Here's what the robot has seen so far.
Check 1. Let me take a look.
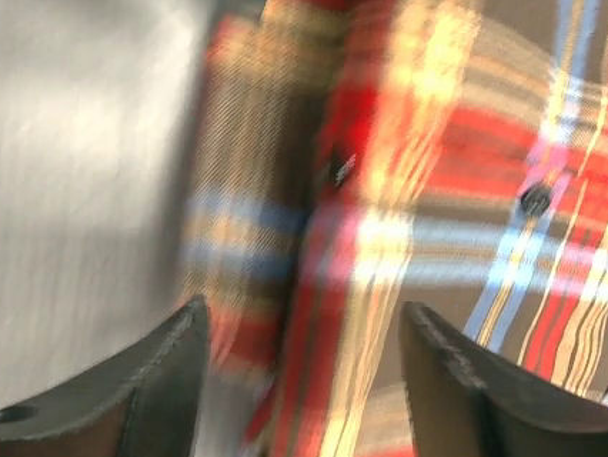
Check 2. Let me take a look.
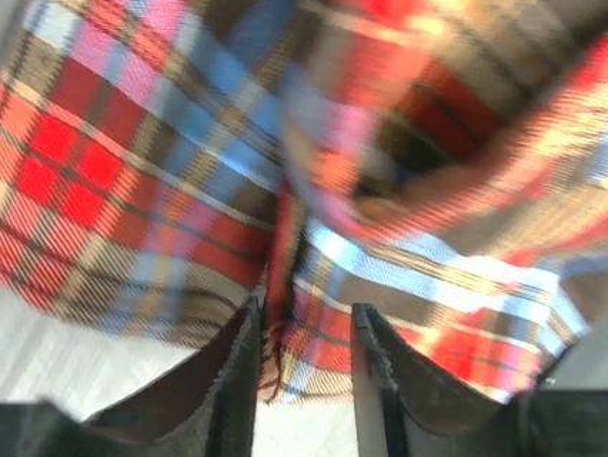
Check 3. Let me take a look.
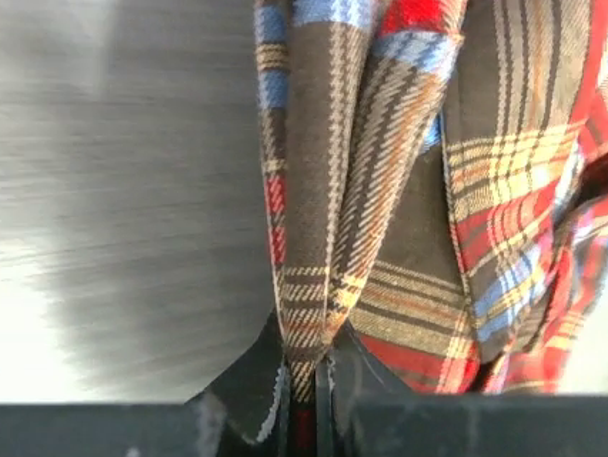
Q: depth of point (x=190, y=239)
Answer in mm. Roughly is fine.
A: I'd say 197 mm.
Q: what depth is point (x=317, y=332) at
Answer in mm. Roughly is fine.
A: Around 101 mm.
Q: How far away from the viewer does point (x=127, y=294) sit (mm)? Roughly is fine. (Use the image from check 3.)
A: The depth is 192 mm.
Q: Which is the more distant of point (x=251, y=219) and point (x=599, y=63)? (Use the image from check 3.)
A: Point (x=251, y=219), I'd say.
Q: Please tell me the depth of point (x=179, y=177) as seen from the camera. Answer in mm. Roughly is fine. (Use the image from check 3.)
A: It's about 188 mm away.
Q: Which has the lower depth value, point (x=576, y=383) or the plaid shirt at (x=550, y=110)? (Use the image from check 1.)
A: the plaid shirt at (x=550, y=110)
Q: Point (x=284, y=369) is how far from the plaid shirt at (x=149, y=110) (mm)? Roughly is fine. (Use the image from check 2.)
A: Looks like 78 mm.
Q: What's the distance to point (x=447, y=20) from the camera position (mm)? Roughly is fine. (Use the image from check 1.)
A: Maybe 160 mm.
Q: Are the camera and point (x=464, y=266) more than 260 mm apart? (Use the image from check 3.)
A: Nope
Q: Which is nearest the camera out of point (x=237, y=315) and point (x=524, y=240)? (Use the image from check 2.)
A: point (x=237, y=315)
